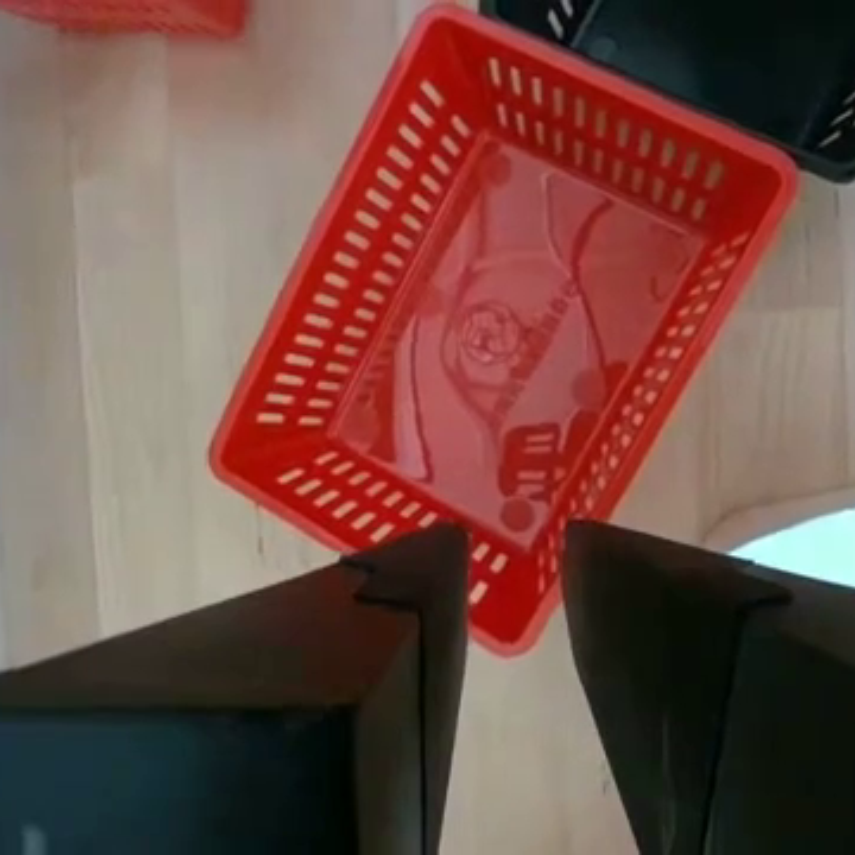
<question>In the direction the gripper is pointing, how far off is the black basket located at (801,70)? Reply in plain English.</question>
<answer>I'd say 199 millimetres.</answer>
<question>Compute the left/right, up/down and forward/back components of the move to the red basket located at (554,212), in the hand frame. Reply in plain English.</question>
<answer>Looks like 31 millimetres to the right, 37 millimetres up and 197 millimetres forward.</answer>
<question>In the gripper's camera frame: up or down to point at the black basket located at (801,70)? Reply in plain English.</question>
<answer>Up in the wrist-cam view.</answer>
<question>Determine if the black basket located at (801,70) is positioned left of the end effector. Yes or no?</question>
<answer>No</answer>
